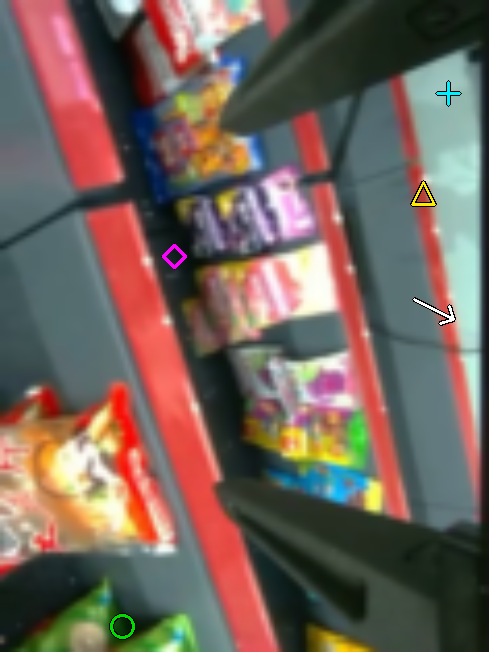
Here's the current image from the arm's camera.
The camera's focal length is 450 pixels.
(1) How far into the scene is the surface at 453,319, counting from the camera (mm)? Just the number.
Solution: 1029
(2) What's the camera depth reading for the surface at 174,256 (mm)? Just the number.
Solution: 845
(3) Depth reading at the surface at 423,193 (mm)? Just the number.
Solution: 976
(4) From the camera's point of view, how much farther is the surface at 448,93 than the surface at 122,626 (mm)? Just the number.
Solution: 349
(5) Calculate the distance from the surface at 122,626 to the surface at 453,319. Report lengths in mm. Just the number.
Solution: 883
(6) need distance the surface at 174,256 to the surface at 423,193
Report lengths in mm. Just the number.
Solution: 556
